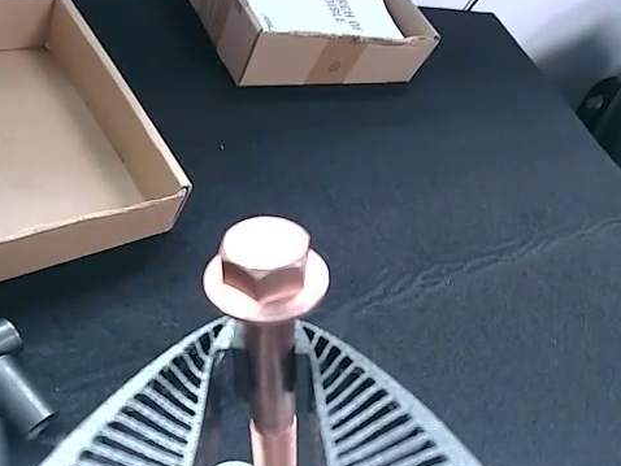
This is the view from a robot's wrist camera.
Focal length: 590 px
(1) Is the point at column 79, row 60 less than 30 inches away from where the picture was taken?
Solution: yes
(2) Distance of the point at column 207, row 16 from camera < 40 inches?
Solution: yes
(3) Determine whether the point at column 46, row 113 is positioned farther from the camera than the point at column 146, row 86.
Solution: no
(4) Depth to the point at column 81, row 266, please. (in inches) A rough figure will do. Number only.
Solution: 12
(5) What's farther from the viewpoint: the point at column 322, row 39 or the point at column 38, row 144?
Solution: point at column 322, row 39
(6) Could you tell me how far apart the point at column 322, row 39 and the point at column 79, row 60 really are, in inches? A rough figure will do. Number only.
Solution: 7
